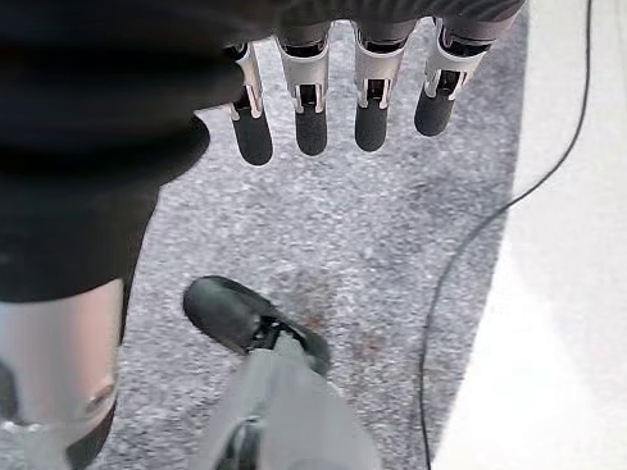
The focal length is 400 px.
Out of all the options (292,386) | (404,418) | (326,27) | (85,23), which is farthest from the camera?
(404,418)

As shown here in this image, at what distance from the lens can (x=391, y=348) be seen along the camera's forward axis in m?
0.522

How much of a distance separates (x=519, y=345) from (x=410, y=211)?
9.49 inches

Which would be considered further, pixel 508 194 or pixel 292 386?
pixel 508 194

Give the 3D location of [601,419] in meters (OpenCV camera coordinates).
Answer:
(0.406, 0.260, 0.551)

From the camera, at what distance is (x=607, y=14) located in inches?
27.01

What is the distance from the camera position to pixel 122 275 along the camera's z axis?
6.5 centimetres

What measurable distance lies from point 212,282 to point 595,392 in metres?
0.551

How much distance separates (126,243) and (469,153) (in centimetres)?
60.2

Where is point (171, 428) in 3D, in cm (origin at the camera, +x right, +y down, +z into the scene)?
(-16.4, 22.4, 47.9)

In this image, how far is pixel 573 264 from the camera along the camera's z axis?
590 millimetres

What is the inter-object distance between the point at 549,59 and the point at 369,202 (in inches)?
16.00

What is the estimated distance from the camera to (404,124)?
0.583 metres

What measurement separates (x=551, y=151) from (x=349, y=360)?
0.449 metres

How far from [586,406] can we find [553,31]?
0.595 meters

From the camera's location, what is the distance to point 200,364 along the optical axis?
0.494 m

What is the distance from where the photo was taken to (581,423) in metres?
0.546

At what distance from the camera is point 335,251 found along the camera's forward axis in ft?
1.756

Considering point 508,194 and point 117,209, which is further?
point 508,194

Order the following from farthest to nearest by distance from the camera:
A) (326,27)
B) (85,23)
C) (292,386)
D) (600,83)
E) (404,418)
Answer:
(600,83)
(404,418)
(292,386)
(326,27)
(85,23)

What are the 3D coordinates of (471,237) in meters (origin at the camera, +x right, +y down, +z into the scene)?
(0.226, 0.004, 0.567)

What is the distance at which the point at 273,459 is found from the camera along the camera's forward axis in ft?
0.650

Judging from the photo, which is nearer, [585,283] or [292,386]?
[292,386]
